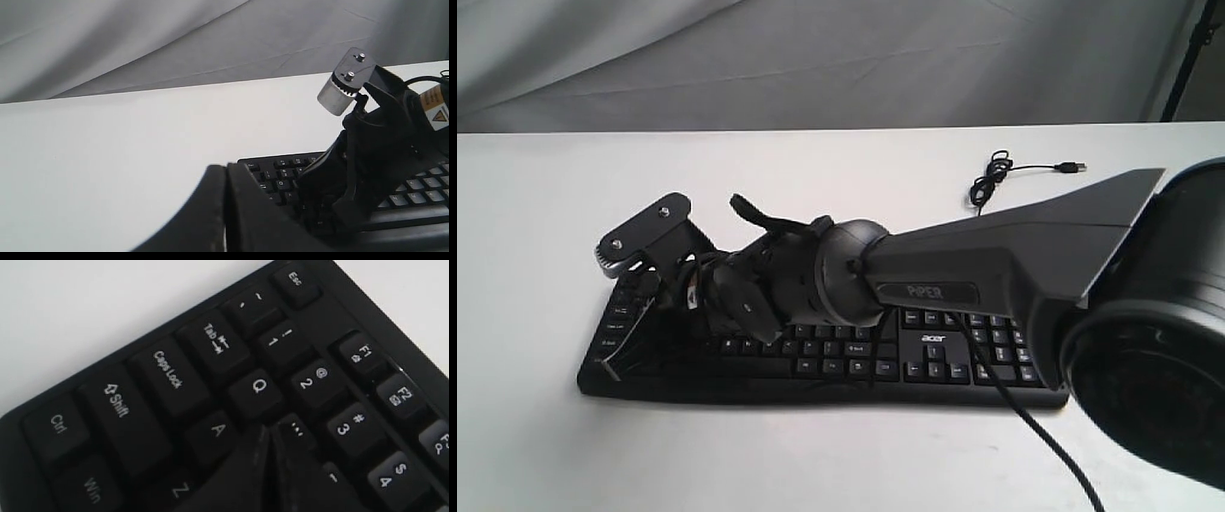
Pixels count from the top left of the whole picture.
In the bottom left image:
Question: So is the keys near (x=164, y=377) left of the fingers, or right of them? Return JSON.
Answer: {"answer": "left"}

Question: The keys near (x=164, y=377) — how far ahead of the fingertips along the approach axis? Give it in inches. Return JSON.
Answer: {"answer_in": 1.0}

